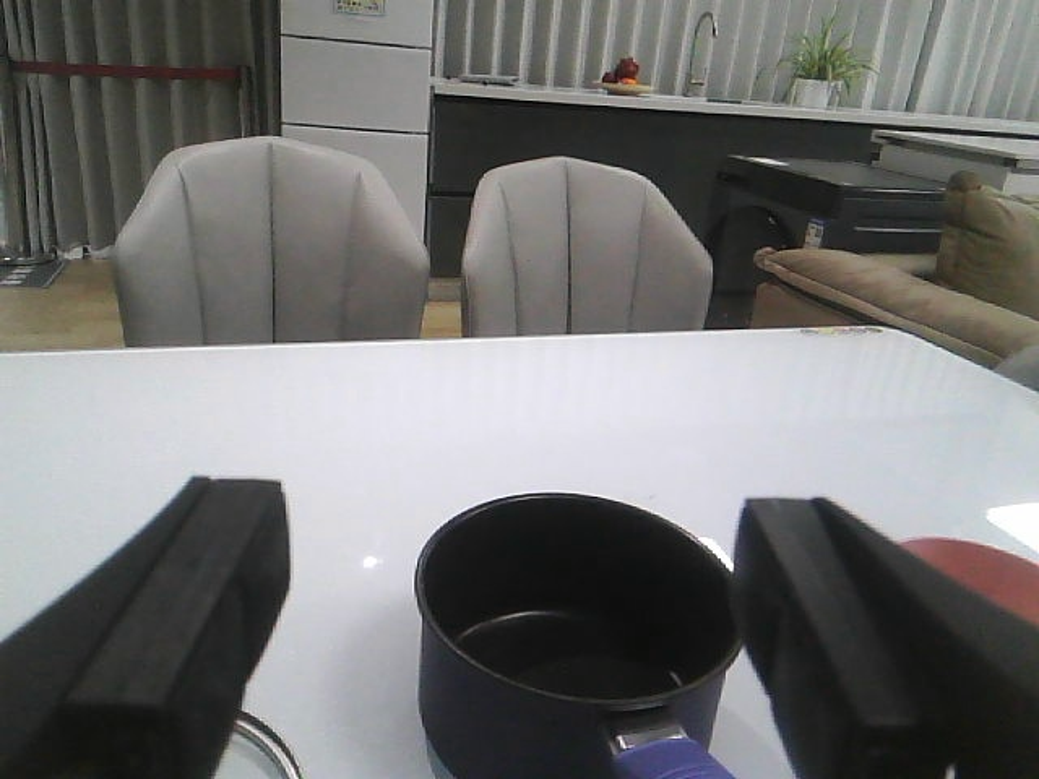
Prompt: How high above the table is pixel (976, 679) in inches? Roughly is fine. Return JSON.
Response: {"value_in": 11}

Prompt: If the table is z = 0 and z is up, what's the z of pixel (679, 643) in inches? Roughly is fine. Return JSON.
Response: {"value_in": 1}

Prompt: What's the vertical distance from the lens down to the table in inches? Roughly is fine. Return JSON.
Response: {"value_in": 13}

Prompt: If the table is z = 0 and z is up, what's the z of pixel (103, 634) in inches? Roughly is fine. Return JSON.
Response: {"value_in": 11}

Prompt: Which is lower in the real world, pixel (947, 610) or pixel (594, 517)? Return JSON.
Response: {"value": "pixel (594, 517)"}

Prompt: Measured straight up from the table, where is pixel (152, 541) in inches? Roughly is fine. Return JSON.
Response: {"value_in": 11}

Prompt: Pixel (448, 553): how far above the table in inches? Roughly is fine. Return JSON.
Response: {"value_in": 3}

